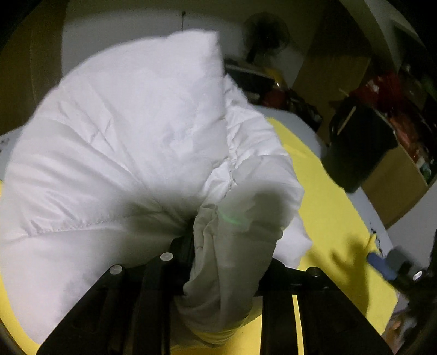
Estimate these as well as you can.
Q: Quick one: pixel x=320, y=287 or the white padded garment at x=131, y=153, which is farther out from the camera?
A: white padded garment at x=131, y=153
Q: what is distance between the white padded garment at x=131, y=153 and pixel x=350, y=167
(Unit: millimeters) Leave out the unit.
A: 453
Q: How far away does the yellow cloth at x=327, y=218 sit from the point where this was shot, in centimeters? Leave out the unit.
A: 27.8
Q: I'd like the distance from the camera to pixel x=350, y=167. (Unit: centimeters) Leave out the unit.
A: 32.3
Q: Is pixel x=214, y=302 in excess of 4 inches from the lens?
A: No
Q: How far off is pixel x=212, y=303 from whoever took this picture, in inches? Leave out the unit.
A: 2.6
